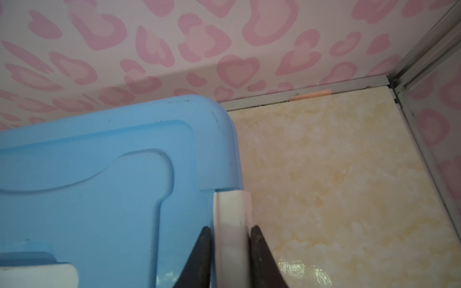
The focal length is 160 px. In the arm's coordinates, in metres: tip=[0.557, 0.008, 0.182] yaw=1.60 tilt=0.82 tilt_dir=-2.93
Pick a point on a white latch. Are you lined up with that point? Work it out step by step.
White latch: at (230, 212)
Spot straight below the gripper: (227, 236)
Error right in the picture ≈ 0.003 m
Error up in the picture ≈ 0.012 m
Picture right, in the arm's axes = (cos(yaw), sin(yaw)) = (cos(1.60), sin(1.60)) = (-0.029, 1.000)
Picture up, in the arm's axes = (-sin(yaw), cos(yaw)) = (-1.000, -0.029)
Move = error right * picture right + error up * picture up = 0.003 * (-0.029, 1.000) + 0.012 * (-1.000, -0.029) = (-0.012, 0.003) m
New position = tip + move = (0.557, 0.008) + (-0.012, 0.003) = (0.545, 0.011) m
Length of the move = sqrt((-0.012)^2 + 0.003^2) = 0.012 m
Lined up (within 0.02 m)? 0.012 < 0.02, so yes
